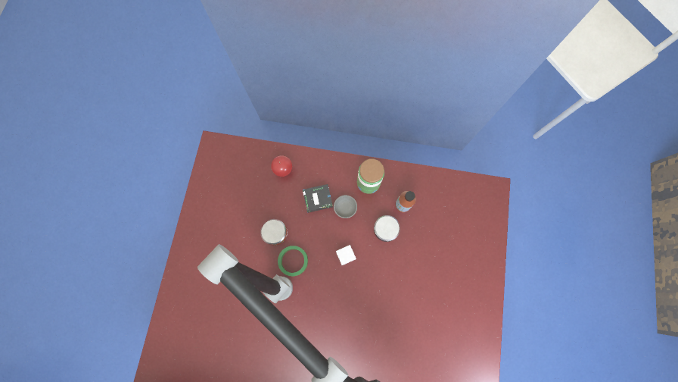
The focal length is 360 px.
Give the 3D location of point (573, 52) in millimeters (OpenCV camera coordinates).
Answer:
(1037, -610, 1598)

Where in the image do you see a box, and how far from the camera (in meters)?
[317, 198], 1.218 meters

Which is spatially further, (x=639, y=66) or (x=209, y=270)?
(x=639, y=66)

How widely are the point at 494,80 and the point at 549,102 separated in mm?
958

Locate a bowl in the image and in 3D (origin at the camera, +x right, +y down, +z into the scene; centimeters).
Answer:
(345, 206), at (2.2, 5.3, 123.7)

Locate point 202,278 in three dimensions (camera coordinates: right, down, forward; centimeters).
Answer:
(-44.8, 28.6, 118.6)

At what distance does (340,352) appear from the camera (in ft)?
3.704

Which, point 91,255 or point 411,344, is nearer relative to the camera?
point 411,344

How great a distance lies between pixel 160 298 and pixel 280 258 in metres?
0.407

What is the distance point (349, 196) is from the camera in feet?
4.015

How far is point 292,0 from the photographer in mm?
1101

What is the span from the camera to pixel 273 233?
3.887 feet

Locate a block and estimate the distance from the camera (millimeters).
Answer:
[346,255], 1162 millimeters

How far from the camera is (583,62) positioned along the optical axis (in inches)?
62.42

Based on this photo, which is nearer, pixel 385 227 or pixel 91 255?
pixel 385 227

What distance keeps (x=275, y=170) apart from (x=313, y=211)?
0.629 feet

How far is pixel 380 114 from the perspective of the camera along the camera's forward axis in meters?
1.723

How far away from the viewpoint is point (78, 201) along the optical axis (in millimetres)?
1924

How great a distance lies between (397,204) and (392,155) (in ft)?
2.689

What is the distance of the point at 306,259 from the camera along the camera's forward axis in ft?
3.854
